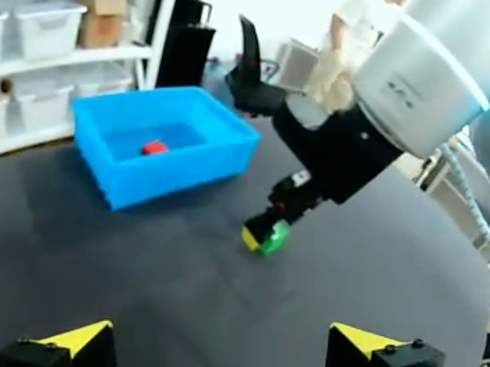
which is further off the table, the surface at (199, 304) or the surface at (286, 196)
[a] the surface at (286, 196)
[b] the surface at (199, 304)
[a] the surface at (286, 196)
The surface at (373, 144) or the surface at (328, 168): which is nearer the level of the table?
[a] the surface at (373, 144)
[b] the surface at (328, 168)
[b] the surface at (328, 168)
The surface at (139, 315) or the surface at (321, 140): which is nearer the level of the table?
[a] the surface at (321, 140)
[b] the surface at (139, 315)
[b] the surface at (139, 315)
